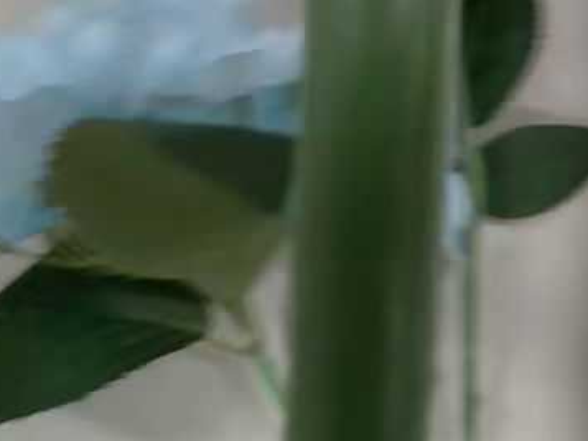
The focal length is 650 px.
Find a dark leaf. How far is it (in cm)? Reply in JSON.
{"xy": [532, 170], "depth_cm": 23.1}
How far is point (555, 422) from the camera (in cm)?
24.0
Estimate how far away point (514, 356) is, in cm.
24.0
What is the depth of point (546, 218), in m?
0.235
